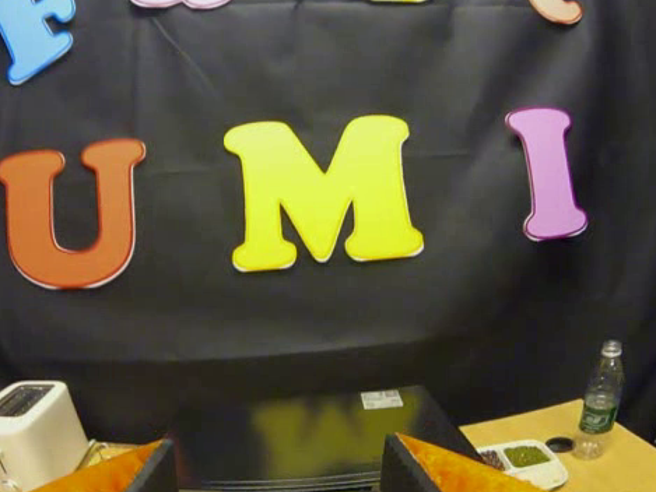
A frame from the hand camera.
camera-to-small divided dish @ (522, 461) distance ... 52.1 cm
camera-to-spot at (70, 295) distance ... 68.9 cm
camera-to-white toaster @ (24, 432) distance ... 43.3 cm
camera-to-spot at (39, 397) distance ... 52.2 cm
